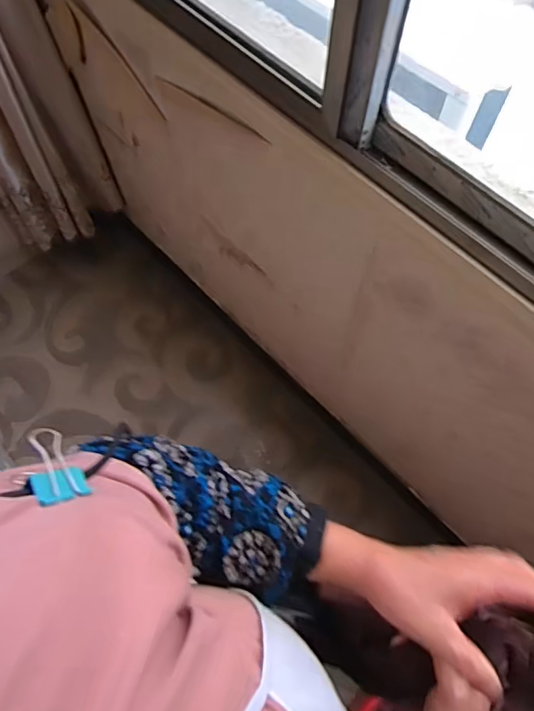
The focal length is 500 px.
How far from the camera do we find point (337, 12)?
1.699 ft

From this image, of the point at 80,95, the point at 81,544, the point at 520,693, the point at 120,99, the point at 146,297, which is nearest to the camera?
the point at 81,544

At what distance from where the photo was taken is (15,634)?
153mm

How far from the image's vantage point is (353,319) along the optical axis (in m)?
0.916

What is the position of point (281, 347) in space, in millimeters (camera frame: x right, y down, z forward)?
(43, -25, 1453)

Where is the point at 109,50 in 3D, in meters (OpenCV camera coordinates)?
(-0.309, -0.601, 0.989)

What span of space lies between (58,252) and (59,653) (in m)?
1.710

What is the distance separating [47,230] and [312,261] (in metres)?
1.002

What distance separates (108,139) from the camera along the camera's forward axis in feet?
4.292

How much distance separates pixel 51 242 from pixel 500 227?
1.371 m

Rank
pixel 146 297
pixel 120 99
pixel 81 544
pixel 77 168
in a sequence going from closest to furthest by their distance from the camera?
pixel 81 544, pixel 120 99, pixel 77 168, pixel 146 297

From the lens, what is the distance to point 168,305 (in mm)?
1642

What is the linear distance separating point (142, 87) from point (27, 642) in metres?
1.058

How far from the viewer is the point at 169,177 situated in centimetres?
117.9

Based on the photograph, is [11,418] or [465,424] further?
[11,418]

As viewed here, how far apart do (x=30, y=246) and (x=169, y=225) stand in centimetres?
48.6

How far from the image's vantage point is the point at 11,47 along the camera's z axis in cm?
107.2

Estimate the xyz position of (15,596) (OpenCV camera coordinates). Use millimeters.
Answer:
(-79, 76, 162)

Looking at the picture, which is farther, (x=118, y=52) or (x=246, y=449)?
(x=246, y=449)

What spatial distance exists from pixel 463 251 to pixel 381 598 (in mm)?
444

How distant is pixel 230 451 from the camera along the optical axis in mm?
1448

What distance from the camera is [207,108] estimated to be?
2.911 feet

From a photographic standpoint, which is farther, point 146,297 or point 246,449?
point 146,297
